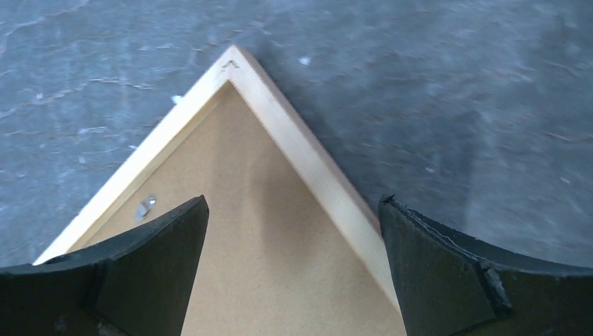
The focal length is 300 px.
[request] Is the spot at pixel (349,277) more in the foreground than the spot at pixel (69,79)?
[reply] Yes
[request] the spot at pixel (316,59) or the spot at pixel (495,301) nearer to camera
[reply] The spot at pixel (495,301)
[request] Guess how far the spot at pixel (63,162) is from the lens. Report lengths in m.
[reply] 0.27 meters
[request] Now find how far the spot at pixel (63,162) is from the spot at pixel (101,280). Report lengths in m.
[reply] 0.26 meters
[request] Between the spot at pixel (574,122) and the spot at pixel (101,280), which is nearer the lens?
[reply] The spot at pixel (101,280)
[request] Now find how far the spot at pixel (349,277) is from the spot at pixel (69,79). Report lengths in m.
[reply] 0.28 meters
